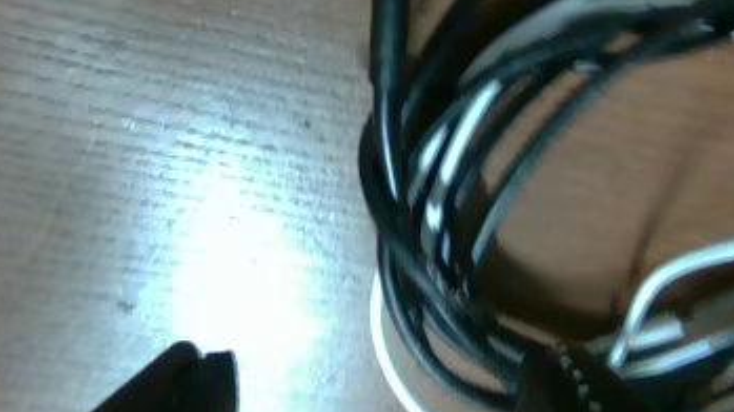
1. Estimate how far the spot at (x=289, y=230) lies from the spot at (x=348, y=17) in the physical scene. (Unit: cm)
approx. 5.7 cm
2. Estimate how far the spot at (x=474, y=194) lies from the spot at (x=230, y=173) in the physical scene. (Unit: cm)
approx. 6.2 cm
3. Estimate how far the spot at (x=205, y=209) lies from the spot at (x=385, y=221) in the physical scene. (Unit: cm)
approx. 4.9 cm
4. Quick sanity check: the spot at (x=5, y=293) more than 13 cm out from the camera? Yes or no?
yes
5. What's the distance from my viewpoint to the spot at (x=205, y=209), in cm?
approx. 17.1 cm
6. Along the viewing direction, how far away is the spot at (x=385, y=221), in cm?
approx. 15.0 cm
